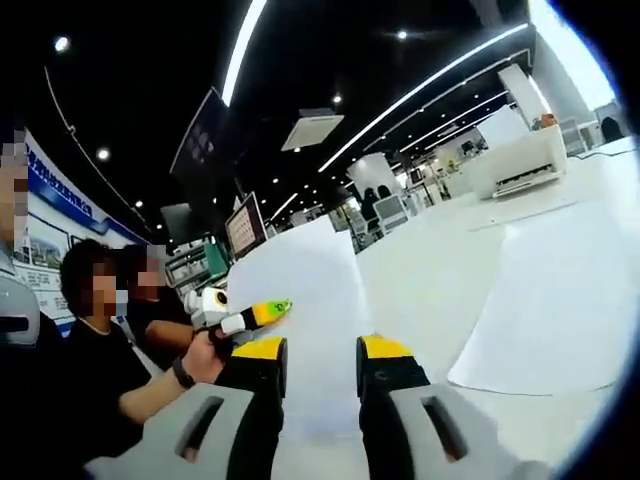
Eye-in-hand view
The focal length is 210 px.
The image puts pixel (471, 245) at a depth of 32.2 centimetres.
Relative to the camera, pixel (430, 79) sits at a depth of 253.1 centimetres.
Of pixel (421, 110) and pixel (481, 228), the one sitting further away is pixel (421, 110).
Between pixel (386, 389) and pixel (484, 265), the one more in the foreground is pixel (386, 389).
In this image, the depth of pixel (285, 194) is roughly 513.5 centimetres.
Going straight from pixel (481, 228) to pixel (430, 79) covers 395.6 centimetres.
